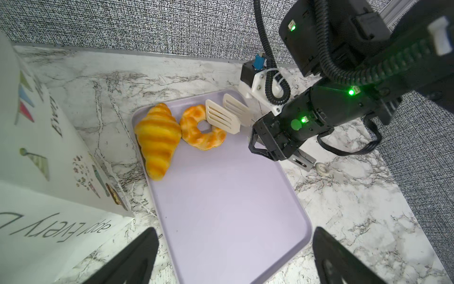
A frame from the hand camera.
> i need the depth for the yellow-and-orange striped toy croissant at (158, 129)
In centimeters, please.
28.6 cm.
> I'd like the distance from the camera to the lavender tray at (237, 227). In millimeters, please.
302 mm.
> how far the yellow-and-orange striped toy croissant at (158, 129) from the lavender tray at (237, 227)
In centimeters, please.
22.4 cm.
